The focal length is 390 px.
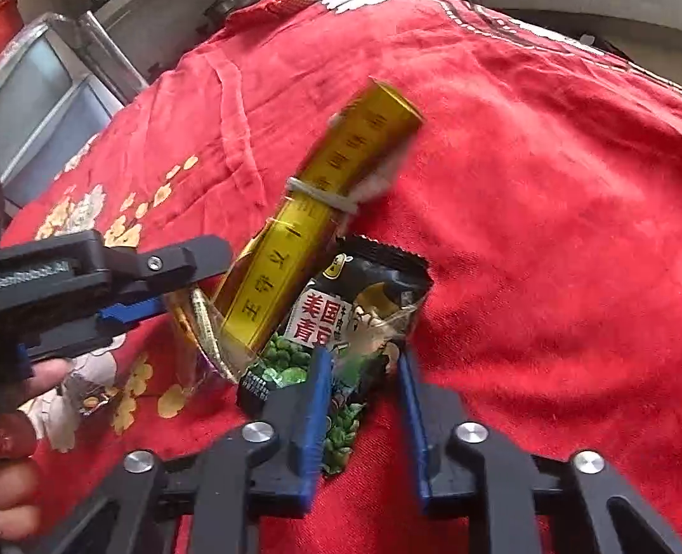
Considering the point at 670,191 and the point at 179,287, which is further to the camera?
the point at 179,287

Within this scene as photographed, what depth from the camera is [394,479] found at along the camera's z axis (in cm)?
10.0

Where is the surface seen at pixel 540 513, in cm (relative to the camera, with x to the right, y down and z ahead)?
(4.2, 5.2, 6.4)

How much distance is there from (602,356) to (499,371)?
0.03 m

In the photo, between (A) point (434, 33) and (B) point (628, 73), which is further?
(A) point (434, 33)

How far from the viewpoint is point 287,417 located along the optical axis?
0.09m

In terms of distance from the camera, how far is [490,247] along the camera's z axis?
126 millimetres

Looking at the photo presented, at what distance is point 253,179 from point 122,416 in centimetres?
15.0

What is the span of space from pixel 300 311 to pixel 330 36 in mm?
262

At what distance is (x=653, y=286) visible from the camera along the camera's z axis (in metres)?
0.09

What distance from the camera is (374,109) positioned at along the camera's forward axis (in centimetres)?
13.6

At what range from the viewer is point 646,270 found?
0.304 ft

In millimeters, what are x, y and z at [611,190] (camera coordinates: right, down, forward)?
(98, -31, 115)

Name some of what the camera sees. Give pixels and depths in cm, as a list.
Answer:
- gold bag (316, 226): 14.4 cm

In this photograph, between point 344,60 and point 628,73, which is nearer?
point 628,73

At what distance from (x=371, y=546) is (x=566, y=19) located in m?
1.55

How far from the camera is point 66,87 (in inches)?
23.31

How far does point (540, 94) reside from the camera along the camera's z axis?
15.9 cm
